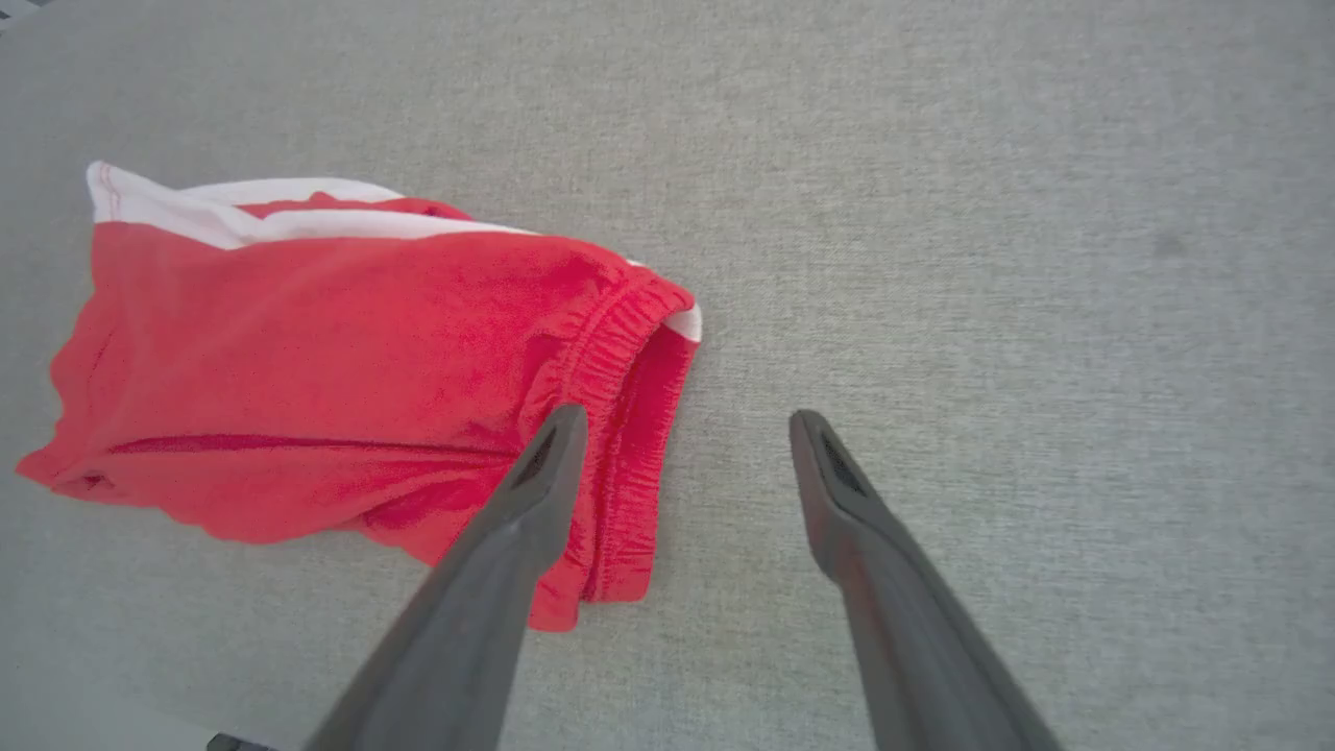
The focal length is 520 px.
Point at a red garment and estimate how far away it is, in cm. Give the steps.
Position in the image: (326, 353)
Endpoints: (327, 528), (416, 199)
Size in the image = √((416 − 327)² + (528 − 199)²) = 341 px
Physical size ≈ 12.9 cm
Depth = focal length × physical size / size in the image = 520 × 12.9 / 341 = 19.7 cm
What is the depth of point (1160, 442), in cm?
13.9
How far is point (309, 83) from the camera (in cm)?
24.0
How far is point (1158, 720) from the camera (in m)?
0.13
